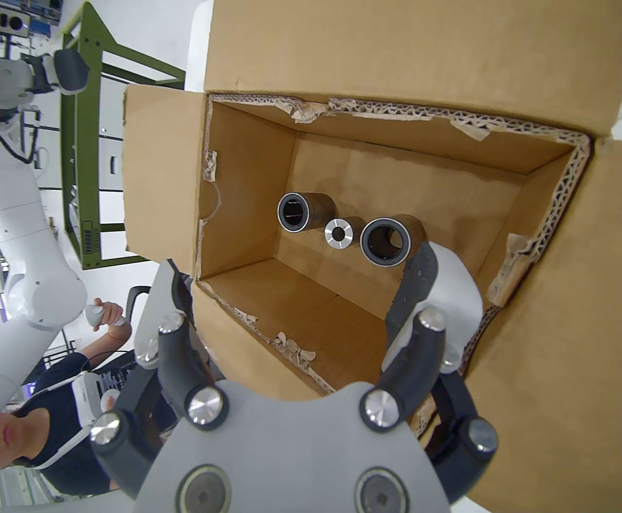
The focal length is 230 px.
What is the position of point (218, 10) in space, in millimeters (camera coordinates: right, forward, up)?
(-76, 198, 219)

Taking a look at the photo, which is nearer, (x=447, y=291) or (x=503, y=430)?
(x=447, y=291)

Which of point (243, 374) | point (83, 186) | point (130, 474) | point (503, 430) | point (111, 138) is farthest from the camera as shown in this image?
point (111, 138)

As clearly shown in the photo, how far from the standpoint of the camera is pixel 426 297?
0.078m

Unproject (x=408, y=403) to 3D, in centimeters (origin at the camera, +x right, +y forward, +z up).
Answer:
(2.9, 5.9, -4.2)

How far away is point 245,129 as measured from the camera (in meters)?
0.282

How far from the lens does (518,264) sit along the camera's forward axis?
0.376ft

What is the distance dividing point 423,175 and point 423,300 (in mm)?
230

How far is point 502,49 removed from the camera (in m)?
0.095

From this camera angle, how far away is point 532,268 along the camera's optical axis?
0.360ft

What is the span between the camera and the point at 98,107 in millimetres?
560

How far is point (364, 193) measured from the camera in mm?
307

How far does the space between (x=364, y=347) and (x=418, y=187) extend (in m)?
0.197

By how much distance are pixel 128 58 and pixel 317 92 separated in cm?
75.8

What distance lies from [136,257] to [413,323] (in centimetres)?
94.6

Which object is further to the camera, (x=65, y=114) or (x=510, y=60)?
(x=65, y=114)

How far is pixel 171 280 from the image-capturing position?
0.101m

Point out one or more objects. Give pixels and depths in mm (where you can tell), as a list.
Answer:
- small metal ring (338,232)
- dark tube (386,241): 277 mm
